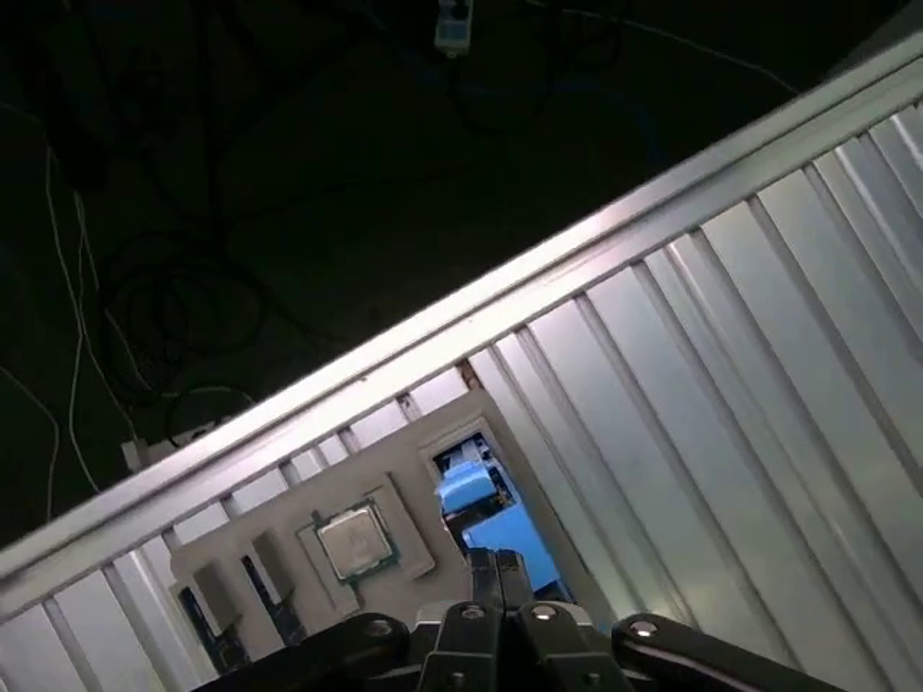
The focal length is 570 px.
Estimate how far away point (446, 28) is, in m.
1.18
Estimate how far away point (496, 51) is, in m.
1.18
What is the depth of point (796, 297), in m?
0.34
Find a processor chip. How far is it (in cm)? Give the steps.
Pixel: (354, 539)
Endpoints: (341, 513), (368, 569)
Size in pixels = √((368 - 341)² + (569 - 513)²) = 62 px
Physical size ≈ 3.4 cm
Depth = focal length · physical size / size in pixels = 570 · 3.4 / 62 = 31.3 cm
